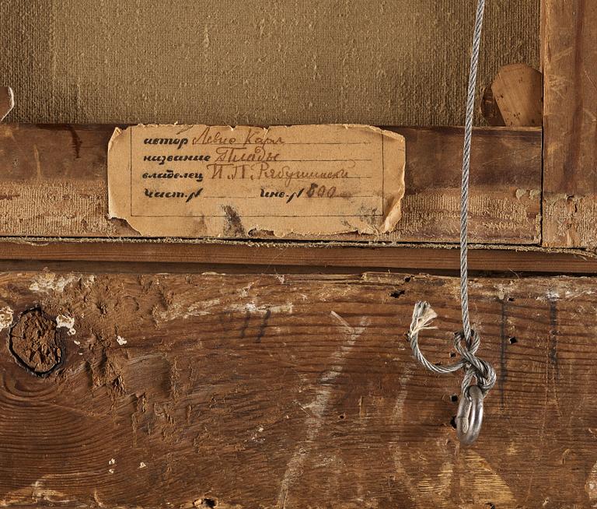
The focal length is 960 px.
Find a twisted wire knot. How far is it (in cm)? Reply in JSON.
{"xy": [460, 347], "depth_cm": 32.5}
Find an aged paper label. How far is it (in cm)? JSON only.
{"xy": [255, 180], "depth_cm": 34.3}
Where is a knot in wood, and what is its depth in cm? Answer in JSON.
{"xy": [36, 342], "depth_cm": 34.6}
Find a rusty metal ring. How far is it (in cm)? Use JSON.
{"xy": [469, 415], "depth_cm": 32.5}
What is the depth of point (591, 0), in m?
0.34
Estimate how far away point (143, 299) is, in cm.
34.8
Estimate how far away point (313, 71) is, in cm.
36.2
